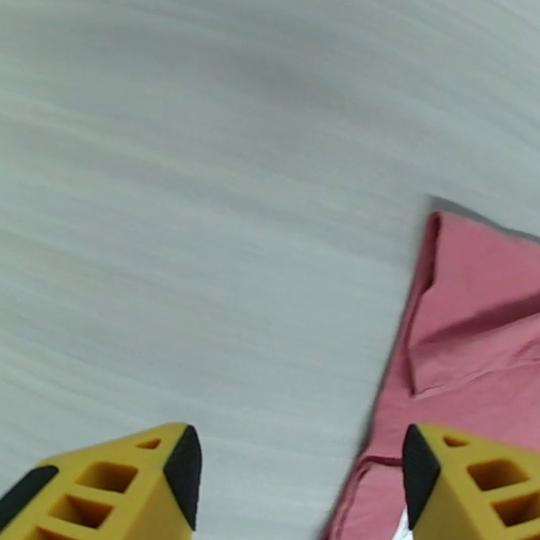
Prompt: To put the white label at (398, 537) dead centre, is aiming the camera a bit more to the right the correct fix?
Response: yes

Prompt: Panning which way, left or right, would be a mistake if you want the white label at (398, 537) centred in the shot?
Response: left

Prompt: Suppose two copies of the pink cloth at (532, 346) slid sideways at the same speed in opposite directions. Which way, left or right, is the one that exits the photo first going?
Response: right

